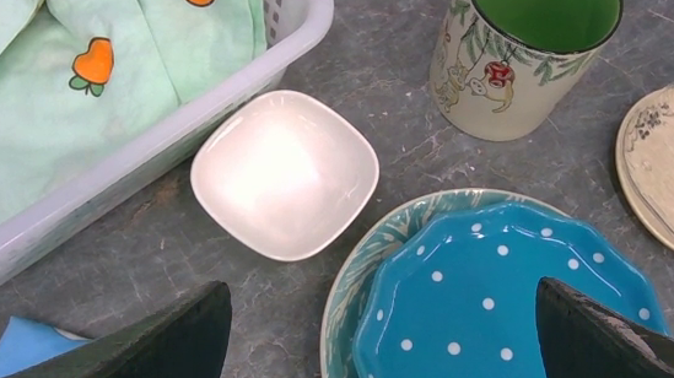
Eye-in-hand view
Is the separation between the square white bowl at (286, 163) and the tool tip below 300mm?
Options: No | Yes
Yes
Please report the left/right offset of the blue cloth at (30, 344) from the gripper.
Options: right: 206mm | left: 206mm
left: 206mm
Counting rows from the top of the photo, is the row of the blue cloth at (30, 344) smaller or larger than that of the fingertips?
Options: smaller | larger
larger
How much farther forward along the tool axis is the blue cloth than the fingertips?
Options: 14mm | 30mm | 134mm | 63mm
63mm
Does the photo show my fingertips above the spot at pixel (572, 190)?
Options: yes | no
no
